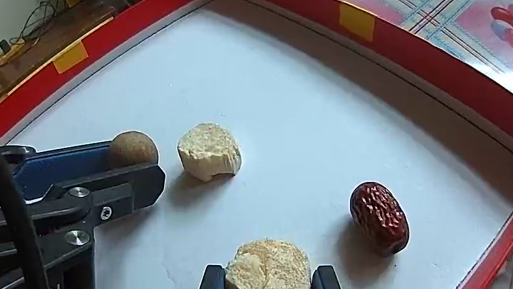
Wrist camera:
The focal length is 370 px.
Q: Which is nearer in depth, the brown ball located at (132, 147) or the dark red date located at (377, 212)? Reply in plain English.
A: Between the brown ball located at (132, 147) and the dark red date located at (377, 212), the lens is nearest to the dark red date.
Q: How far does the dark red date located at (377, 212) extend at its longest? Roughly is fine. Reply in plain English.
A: Judging from the image, the dark red date located at (377, 212) is about 1 inch long.
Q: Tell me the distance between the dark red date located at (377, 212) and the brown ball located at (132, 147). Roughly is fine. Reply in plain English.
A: As the crow flies, the dark red date located at (377, 212) to the brown ball located at (132, 147) is 4 inches.
